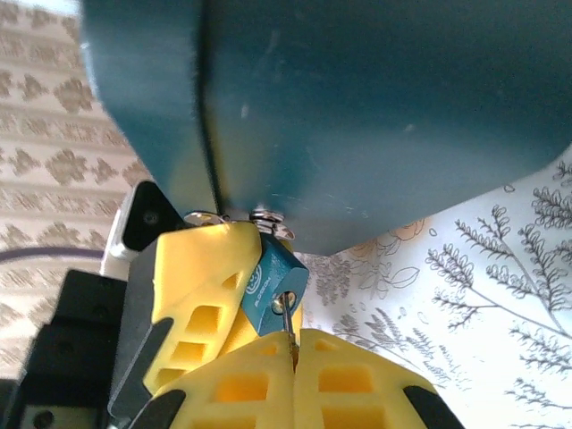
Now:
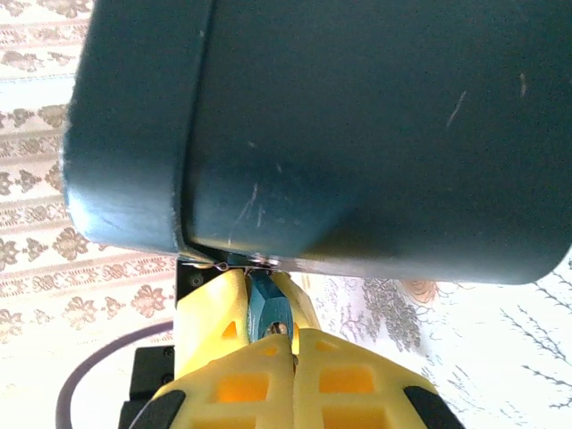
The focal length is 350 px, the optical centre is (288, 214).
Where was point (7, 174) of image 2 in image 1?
out of view
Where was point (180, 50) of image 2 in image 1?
out of view
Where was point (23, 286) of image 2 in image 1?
out of view
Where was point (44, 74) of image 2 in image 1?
out of view
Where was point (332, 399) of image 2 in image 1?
on the gripper
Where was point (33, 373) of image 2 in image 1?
out of view
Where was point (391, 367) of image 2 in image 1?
on the gripper
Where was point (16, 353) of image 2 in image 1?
out of view
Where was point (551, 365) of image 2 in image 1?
[458, 294]
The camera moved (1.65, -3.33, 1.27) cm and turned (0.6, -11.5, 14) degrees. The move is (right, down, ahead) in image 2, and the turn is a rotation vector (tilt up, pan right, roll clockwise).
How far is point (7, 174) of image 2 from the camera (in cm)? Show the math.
Same point in image 1: out of view, so can't triangulate
Depth by eye ≈ 71.0 cm
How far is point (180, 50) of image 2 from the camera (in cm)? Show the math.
Same point in image 1: out of view, so can't triangulate
Depth by eye ≈ 5.1 cm
